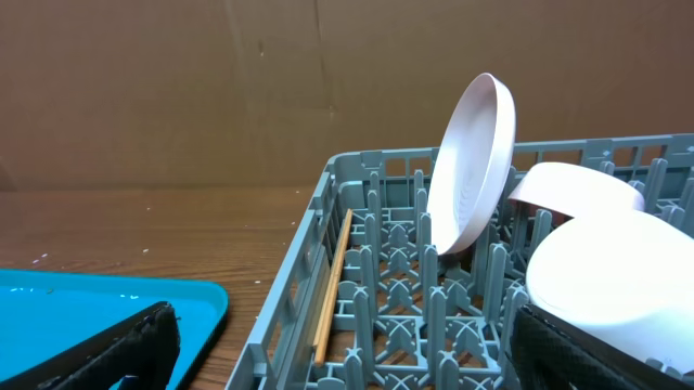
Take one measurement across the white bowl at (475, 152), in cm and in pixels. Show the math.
Actual span ~ 15.5 cm
Edges: (447, 252), (496, 80)
Apparent span = sqrt((496 - 447)**2 + (252 - 80)**2) = 179 px
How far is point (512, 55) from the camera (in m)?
0.52
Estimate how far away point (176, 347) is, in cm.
9.5
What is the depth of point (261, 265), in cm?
44.3
